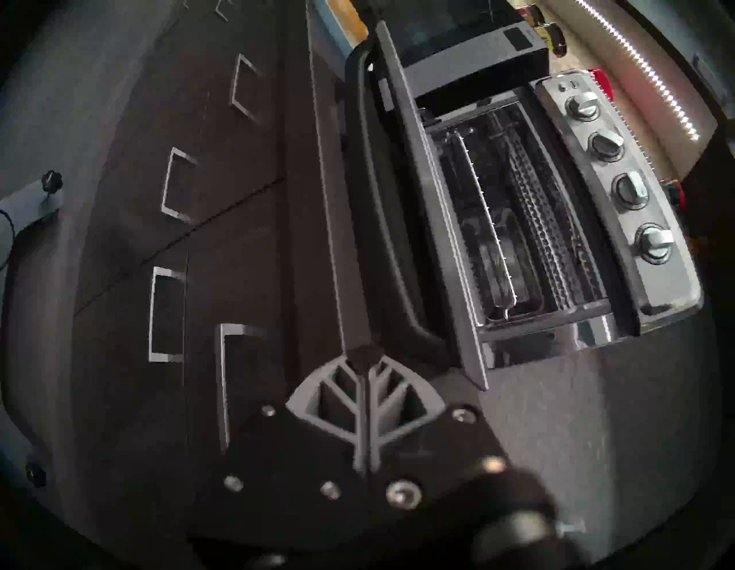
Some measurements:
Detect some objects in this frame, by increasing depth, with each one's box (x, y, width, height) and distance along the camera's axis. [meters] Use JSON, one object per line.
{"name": "dark brown drawer cabinet", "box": [184, 184, 103, 299], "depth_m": 0.224}
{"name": "silver toaster oven", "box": [348, 23, 354, 366], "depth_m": 0.492}

